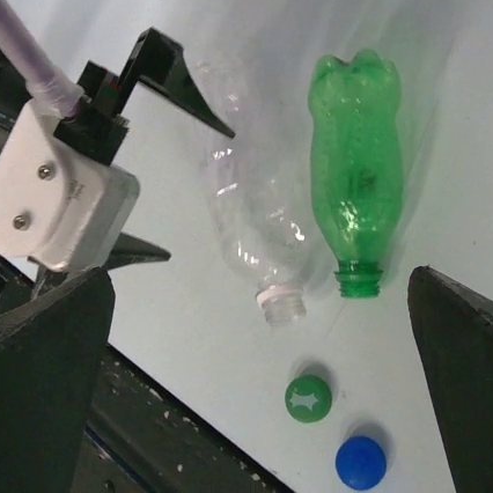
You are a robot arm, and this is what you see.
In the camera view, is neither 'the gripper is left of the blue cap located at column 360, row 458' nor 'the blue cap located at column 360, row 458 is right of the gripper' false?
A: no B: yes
B: yes
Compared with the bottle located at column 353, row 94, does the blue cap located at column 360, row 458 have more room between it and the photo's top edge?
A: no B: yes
B: yes
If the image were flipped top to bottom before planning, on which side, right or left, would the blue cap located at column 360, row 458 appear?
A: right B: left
A: right
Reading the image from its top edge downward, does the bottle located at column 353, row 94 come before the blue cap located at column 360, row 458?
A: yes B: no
A: yes
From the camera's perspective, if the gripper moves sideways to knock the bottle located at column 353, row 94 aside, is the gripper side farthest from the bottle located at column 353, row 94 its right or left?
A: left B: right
A: left
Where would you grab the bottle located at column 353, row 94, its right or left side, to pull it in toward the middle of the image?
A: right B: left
B: left
